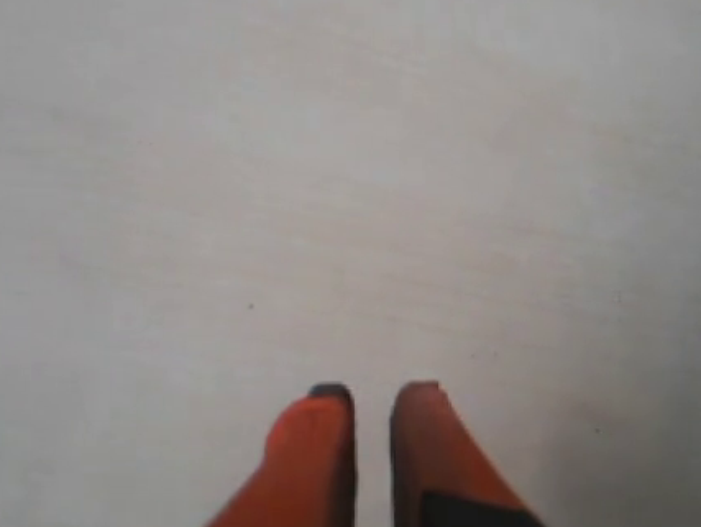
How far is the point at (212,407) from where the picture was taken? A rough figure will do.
Close to 24 centimetres.

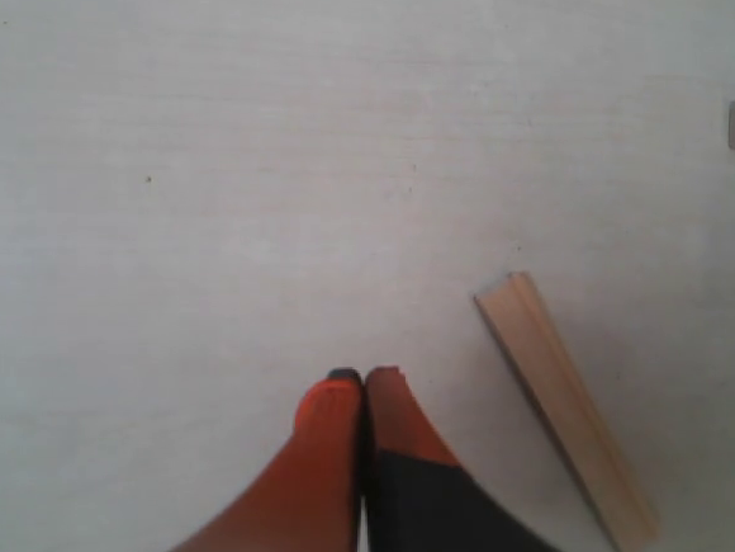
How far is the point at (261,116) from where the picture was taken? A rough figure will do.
Close to 20 centimetres.

